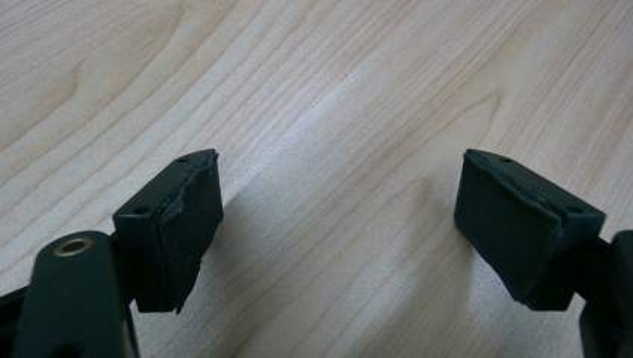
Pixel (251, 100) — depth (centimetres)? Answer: About 12.2 cm.
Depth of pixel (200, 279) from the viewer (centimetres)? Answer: I'd say 9.6 cm.
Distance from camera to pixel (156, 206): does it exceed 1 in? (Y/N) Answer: Y
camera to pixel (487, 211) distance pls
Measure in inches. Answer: It's about 3.2 in away.
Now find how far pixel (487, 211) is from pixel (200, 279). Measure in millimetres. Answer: roughly 81 mm
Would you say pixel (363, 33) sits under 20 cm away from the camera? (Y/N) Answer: Y
